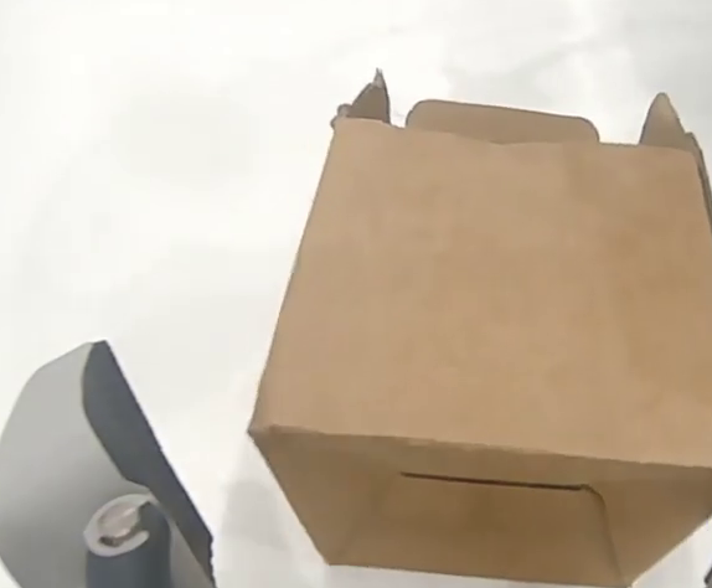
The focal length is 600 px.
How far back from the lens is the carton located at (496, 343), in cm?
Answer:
9.5
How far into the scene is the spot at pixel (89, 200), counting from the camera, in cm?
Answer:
25.7
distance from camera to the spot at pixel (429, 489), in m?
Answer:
0.098
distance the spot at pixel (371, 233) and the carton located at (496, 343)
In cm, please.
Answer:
3.3
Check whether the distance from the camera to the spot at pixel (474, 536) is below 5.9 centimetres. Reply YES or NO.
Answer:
NO
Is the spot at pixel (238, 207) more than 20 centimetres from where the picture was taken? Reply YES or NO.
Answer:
YES
